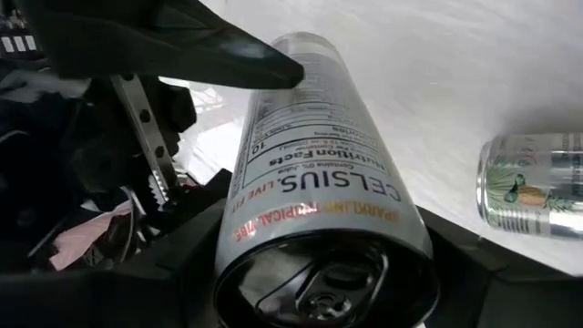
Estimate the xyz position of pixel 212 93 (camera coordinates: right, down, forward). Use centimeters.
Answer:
(-11.3, -10.3, 42.5)

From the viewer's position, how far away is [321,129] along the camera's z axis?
0.078 m

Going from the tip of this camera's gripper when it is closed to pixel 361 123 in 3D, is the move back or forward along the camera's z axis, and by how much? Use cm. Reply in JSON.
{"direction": "back", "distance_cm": 2.1}

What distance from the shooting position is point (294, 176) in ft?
0.218

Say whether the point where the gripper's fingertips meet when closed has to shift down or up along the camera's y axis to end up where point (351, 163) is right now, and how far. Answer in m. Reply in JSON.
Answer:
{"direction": "up", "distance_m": 0.019}

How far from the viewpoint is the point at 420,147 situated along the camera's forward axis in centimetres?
23.9

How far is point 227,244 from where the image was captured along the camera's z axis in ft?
0.210

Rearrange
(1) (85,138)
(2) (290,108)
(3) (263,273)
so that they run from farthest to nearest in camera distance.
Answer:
1. (1) (85,138)
2. (2) (290,108)
3. (3) (263,273)

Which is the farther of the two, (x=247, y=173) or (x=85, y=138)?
(x=85, y=138)

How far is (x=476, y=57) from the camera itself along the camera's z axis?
188 millimetres

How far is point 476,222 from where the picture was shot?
23.0 cm

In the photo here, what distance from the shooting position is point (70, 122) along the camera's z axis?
0.137m

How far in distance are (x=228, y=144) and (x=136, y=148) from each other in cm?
29.0

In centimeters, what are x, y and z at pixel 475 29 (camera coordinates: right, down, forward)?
(11.6, -8.5, 18.3)

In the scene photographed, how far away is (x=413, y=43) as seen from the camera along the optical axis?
211mm

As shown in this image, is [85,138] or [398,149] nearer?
[85,138]

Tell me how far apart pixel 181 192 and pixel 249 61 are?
0.099 m

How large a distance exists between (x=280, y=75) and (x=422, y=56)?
0.156 m

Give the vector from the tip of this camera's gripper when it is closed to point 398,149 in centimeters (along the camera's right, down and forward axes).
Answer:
(8.2, -3.1, 14.5)

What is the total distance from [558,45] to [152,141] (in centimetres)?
22.6

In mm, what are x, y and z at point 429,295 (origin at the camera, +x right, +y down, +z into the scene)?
(32, 30, 68)

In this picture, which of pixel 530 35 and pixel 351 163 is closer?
pixel 351 163

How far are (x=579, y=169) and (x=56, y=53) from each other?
21.7 centimetres

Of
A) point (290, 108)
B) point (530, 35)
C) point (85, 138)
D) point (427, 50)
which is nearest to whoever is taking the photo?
point (290, 108)

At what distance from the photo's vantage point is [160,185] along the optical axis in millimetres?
166

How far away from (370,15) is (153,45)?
0.599 feet

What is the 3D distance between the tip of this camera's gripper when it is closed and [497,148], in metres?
0.111
